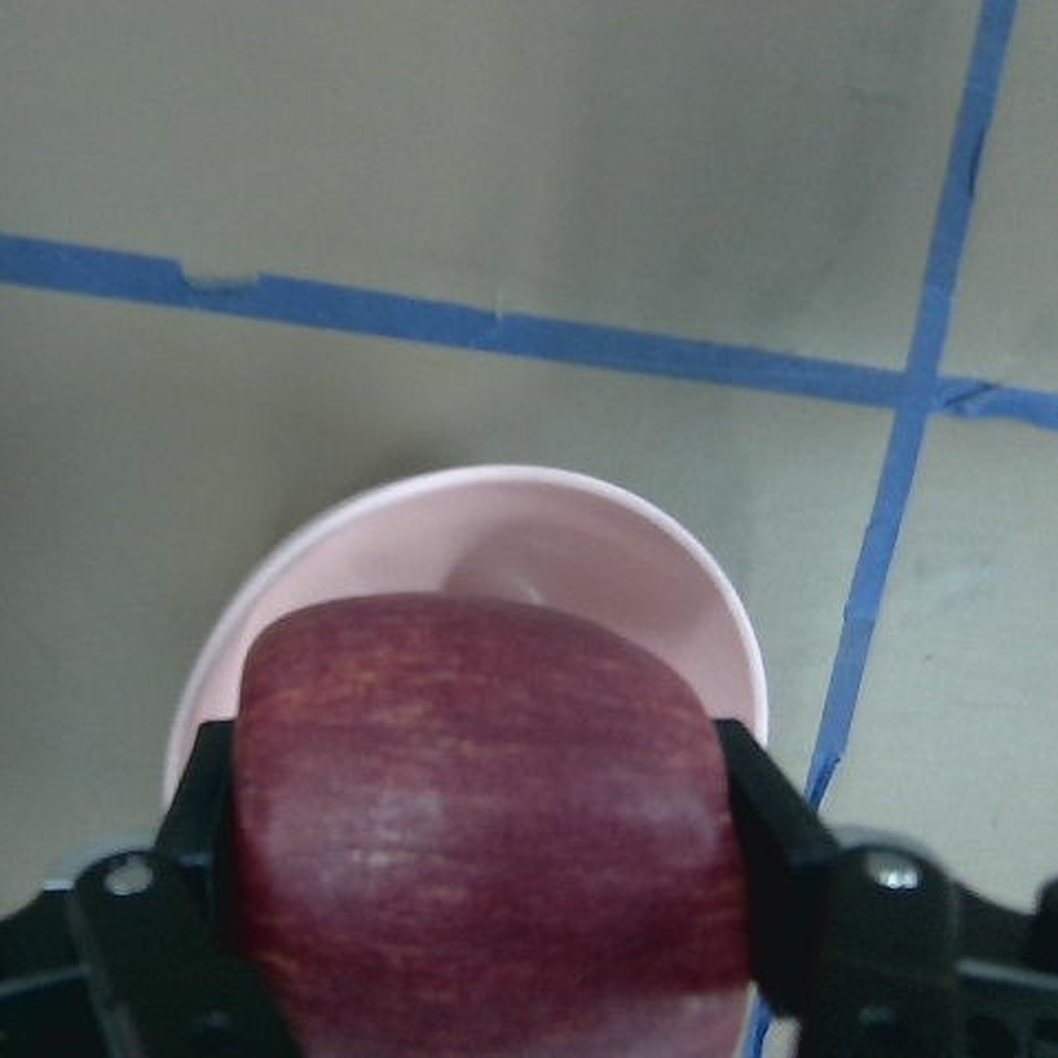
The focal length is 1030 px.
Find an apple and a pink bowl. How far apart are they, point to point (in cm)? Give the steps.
Apple: pixel (490, 860), depth ≈ 11.9 cm
Pink bowl: pixel (567, 541), depth ≈ 24.1 cm
Difference in the image plane ≈ 4.5 cm
Depth difference = 24.1 - 11.9 = 12.2 cm
Distance = √(difference in the image plane² + depth difference²) = √(4.5² + 12.2²) = 13.0 cm
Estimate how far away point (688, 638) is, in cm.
24.0
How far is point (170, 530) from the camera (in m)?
0.230
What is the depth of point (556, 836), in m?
0.121
